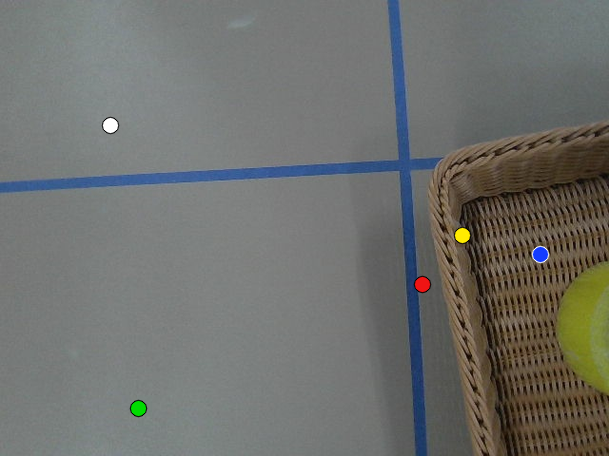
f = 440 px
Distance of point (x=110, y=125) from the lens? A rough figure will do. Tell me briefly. 42 cm or so.
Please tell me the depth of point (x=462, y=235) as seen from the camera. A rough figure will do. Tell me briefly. Looks like 37 cm.
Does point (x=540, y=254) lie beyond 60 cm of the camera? No.
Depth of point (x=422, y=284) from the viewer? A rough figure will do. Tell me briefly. Point (x=422, y=284) sits about 38 cm away.
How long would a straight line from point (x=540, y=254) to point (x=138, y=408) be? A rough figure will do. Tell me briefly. Close to 37 cm.
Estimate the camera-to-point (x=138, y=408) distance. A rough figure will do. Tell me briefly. The depth is 39 cm.
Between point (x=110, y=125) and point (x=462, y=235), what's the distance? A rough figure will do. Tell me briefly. Approximately 34 cm.
